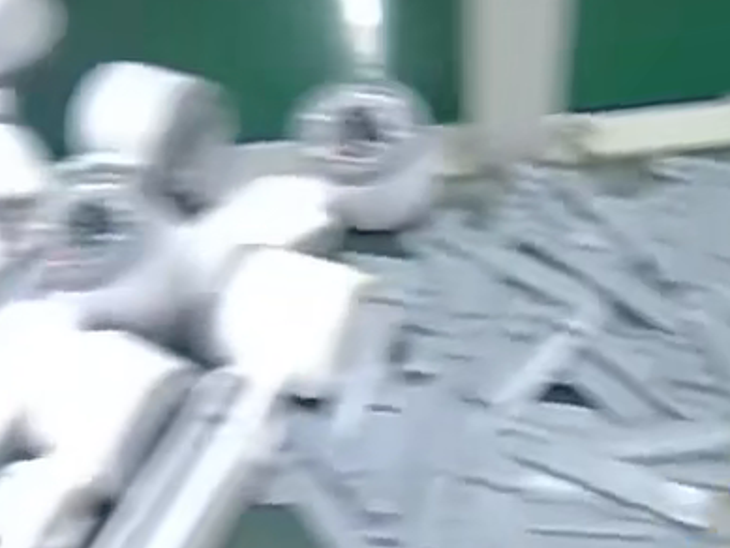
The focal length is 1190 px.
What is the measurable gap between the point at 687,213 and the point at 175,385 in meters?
0.257

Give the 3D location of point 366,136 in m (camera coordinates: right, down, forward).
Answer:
(0.001, -0.064, 0.554)

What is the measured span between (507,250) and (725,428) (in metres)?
0.131

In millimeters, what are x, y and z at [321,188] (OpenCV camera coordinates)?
(-19, -39, 546)

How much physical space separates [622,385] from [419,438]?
0.088m

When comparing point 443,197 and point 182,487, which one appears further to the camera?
point 443,197

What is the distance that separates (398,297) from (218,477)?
12.0cm

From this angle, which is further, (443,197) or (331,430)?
(443,197)

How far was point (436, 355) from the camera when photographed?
20.21 inches

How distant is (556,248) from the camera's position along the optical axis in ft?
1.797

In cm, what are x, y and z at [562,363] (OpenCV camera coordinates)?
(8.5, 3.8, 50.3)

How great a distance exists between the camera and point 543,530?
1.507 feet

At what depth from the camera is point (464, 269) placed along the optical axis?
0.540 meters

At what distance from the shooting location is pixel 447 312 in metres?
0.525

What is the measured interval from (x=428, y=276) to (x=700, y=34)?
3.389 ft

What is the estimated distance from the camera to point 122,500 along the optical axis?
1.500 ft

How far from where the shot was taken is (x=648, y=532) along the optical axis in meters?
0.457

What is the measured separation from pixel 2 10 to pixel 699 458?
402 millimetres

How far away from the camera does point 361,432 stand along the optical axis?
1.629ft

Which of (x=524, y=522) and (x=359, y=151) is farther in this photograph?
(x=359, y=151)

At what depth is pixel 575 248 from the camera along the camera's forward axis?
547mm
